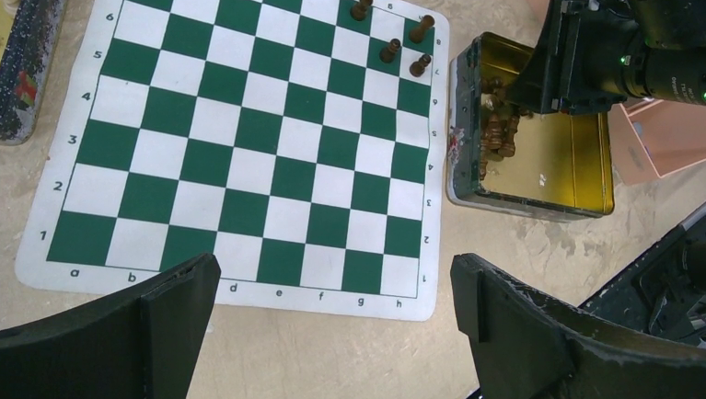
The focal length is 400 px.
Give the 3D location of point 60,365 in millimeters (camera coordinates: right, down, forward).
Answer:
(-51, 29, 70)

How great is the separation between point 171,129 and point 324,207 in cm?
14.3

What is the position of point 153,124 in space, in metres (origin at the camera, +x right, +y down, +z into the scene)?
(-0.163, -0.061, 0.323)

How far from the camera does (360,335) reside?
0.35m

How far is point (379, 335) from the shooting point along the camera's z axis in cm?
35.4

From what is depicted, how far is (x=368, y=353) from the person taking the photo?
13.71 inches

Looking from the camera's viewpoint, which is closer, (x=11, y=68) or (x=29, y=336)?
(x=29, y=336)

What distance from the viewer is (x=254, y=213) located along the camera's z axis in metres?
0.34

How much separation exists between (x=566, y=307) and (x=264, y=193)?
282 millimetres

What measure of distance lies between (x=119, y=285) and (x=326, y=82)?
246 mm

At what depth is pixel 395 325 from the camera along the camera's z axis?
36.1 centimetres

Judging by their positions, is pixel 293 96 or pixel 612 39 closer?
pixel 612 39

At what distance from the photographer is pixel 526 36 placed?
48.3cm

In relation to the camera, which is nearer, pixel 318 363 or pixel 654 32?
pixel 654 32

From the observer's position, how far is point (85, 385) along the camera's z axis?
2.99 inches

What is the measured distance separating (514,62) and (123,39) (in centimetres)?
38.1

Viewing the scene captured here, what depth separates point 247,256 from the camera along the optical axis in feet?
1.08

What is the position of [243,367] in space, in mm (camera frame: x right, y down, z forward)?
(-87, 133, 314)

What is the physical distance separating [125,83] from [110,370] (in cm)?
30.4

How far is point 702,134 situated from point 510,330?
518mm

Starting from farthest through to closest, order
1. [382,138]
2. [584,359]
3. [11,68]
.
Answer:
[382,138]
[11,68]
[584,359]

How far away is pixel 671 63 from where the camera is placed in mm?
259

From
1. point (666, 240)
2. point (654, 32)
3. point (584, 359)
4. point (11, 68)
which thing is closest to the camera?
point (584, 359)
